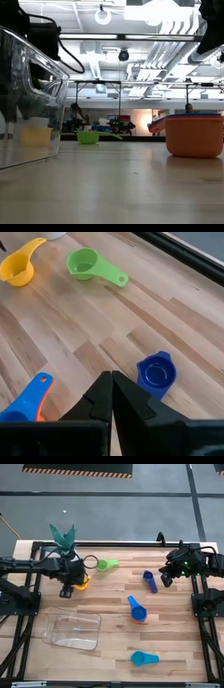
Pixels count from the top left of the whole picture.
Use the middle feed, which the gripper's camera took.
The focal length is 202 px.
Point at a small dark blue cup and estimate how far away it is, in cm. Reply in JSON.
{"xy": [156, 372], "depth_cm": 31.2}
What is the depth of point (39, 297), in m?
0.443
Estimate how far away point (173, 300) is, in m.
0.368
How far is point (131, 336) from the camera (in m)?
0.359
